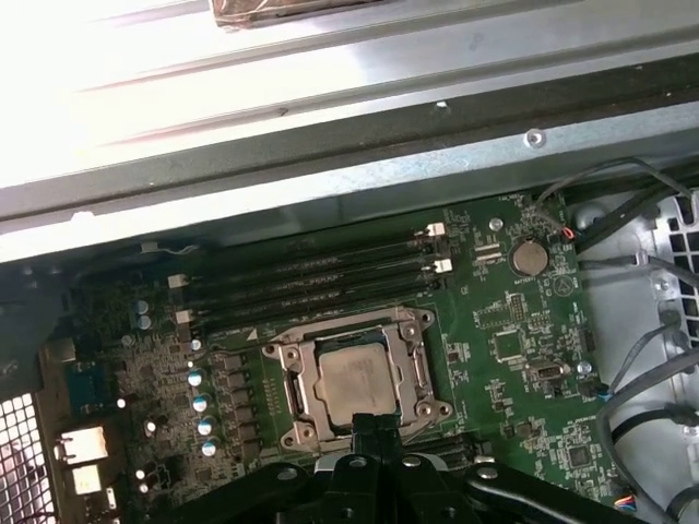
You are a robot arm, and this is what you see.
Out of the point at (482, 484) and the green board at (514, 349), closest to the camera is the point at (482, 484).
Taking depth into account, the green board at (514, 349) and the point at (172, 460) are 0.214 meters apart.
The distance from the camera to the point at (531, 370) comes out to 0.255 meters.
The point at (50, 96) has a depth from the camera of 0.282 meters.
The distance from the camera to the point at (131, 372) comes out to 0.255 meters.
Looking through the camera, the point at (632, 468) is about 0.270 meters away.
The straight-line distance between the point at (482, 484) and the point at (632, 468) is 0.233 meters.
